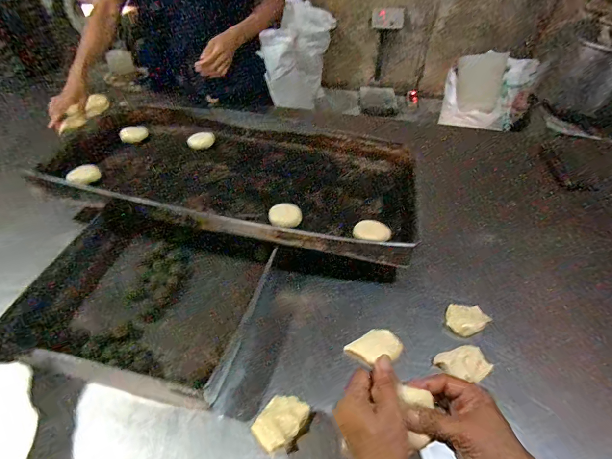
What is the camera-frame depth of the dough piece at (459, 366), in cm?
55.2
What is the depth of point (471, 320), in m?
0.608
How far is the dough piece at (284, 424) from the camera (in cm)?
48.5
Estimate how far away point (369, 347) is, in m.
0.555
